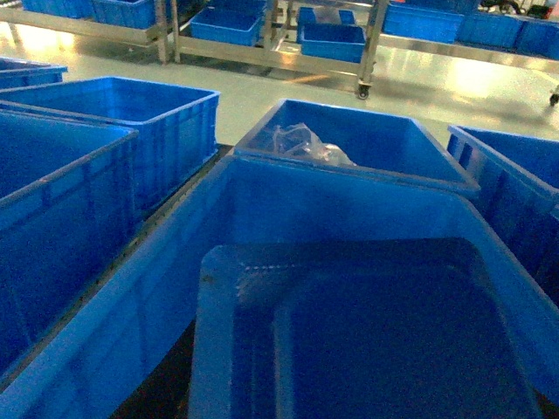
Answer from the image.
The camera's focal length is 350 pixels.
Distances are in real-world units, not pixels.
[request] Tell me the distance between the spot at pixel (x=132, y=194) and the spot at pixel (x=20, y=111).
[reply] Around 9.2 in.
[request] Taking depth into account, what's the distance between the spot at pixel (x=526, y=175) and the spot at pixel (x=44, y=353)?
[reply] Around 23.9 in.
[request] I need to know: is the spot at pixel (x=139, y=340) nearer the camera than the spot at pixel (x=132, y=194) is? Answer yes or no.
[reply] Yes.
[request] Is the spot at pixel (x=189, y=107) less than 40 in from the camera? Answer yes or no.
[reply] Yes.
